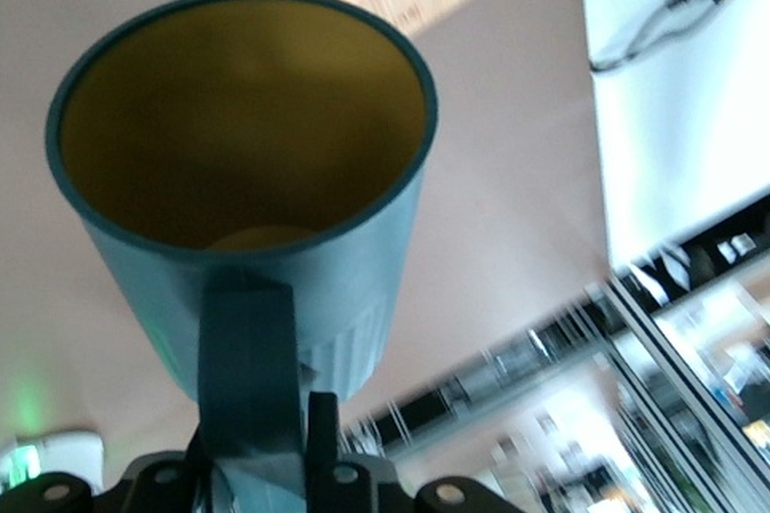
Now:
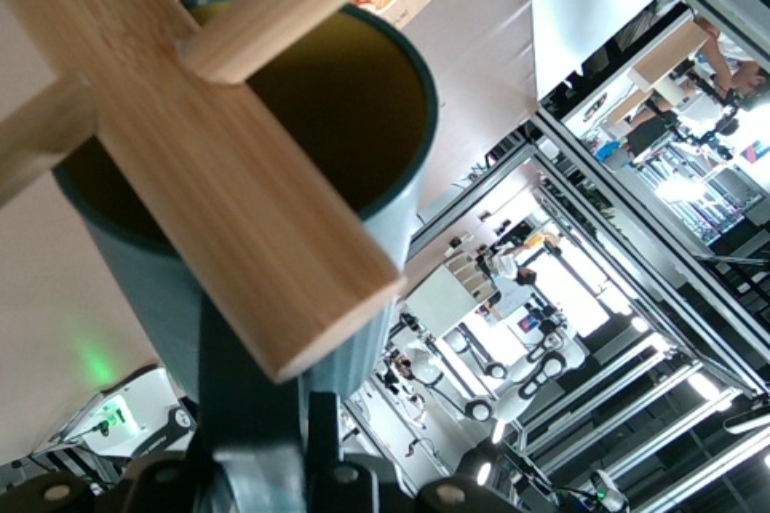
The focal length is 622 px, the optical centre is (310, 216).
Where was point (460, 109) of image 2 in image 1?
[506, 227]
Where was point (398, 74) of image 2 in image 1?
moved
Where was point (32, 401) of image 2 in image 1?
out of view
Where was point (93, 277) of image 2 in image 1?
out of view
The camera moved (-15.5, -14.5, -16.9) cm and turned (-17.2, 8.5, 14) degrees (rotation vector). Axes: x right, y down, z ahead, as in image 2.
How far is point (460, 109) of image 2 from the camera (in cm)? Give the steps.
Same point in image 1: (506, 227)
Lens distortion: small
With the camera's turn undone = (506, 227) rotated by (17.2, -8.5, -14) degrees = (390, 2)
Parallax in y = 2 − 109 = -107 px
Pixels from centre = 2 − 216 = -214 px
Depth = (focal length × move down − pixels from centre × move ahead) / parallax = (622 × (-14.5) − (-214) × (-16.9)) / (-107) = (-9019 − 3616.6) / (-107) = -12635.6 / (-107) = 118.1 cm
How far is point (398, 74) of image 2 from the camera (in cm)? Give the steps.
Same point in image 1: it moved, so can't triangulate
Estimated depth ≈ 13.6 cm
